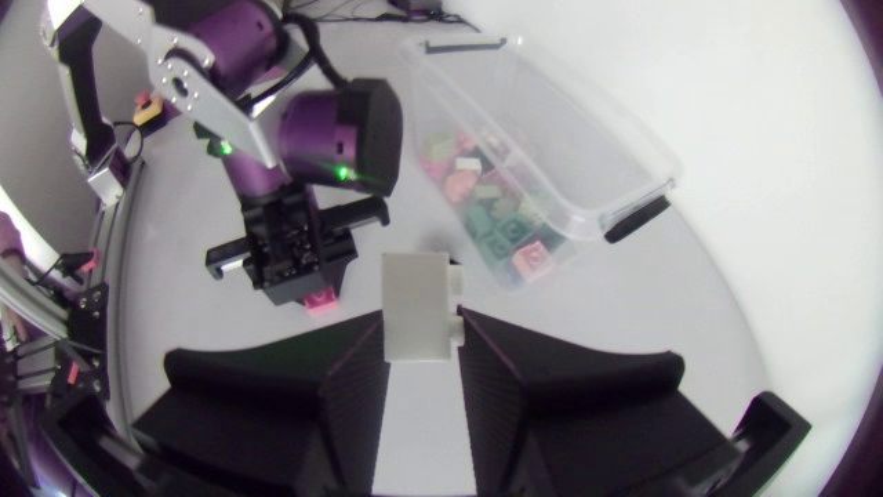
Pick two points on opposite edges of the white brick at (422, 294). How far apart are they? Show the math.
Physical size ≈ 3.6 cm
Opposite edges: (421, 253), (424, 361)
Apparent size = √((424 − 421)² + (361 − 253)²) = 108 px
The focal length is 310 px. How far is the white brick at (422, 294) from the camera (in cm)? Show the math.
Distance from the camera = focal length × physical size / apparent size = 310 × 3.6 / 108 = 10.3 cm
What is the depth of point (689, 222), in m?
0.432
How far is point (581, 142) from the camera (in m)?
0.335
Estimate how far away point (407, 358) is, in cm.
9.8
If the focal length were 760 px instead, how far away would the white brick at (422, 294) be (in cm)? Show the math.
Distance from the camera = focal length × physical size / apparent size = 760 × 3.6 / 108 = 25.3 cm
